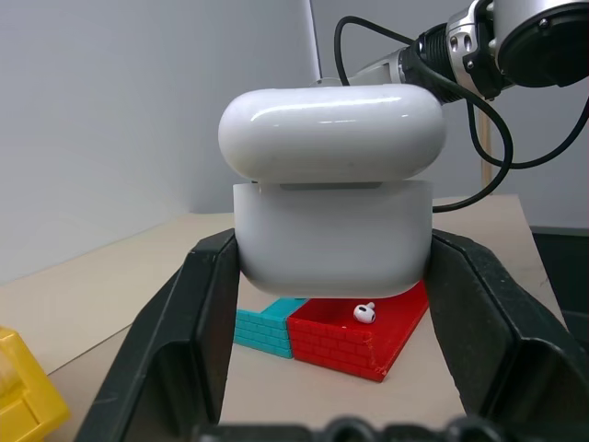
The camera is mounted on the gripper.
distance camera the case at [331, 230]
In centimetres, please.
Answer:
8.8
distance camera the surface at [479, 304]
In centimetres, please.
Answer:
6.8
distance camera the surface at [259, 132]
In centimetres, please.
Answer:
7.4
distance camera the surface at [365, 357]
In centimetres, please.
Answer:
23.5
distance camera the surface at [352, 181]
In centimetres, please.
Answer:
8.2
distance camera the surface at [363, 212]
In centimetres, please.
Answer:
8.6
